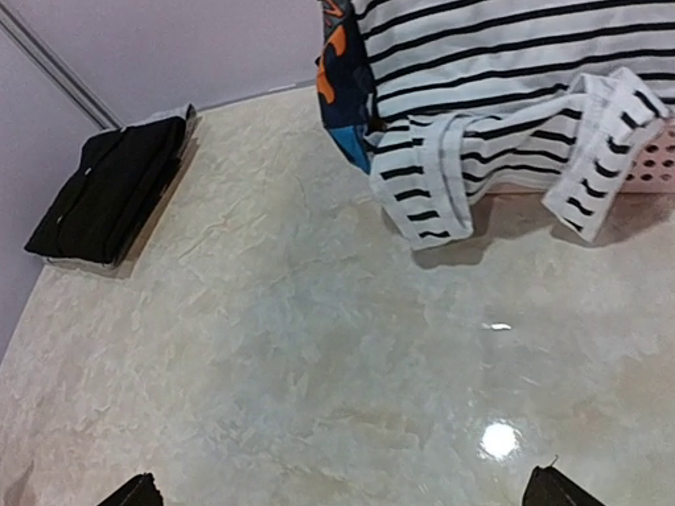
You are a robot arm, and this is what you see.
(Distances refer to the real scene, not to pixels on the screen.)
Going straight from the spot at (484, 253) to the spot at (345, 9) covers 20.0 centimeters.
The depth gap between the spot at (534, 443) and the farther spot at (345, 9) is 3.9 centimeters.
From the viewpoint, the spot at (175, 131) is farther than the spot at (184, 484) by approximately 22.4 centimeters.
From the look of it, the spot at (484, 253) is 32.4 centimeters from the camera.
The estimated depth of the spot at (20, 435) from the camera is 44.5 centimeters.
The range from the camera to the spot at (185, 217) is 50.8 centimeters.
